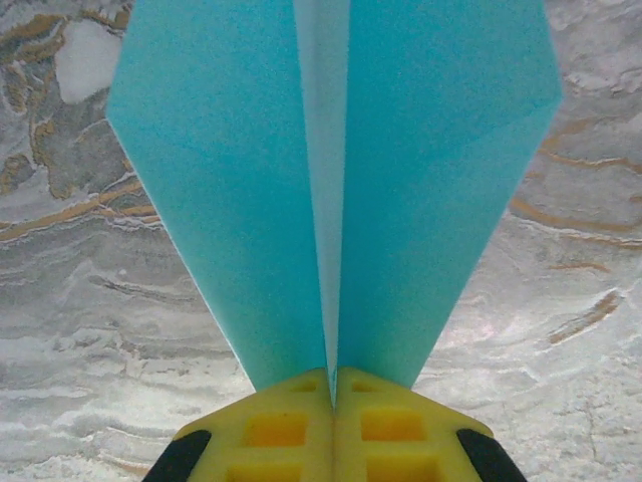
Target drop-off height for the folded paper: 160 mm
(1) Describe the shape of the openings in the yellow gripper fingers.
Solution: Roughly rectangular
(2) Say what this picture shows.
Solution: A yellow gripper is at the narrow end of a folded blue paper object, above a grey and white marbled surface with brown streaks.
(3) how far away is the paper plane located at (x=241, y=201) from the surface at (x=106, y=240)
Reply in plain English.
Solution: About 1.9 inches, straight-line.
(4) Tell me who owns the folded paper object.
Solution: I can't tell who owns it from the photo.
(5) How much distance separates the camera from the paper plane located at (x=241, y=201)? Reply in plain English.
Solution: 3.0 inches, roughly.
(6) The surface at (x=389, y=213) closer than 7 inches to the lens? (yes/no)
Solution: Yes.
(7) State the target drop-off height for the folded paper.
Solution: The target drop-off height is 160 mm.
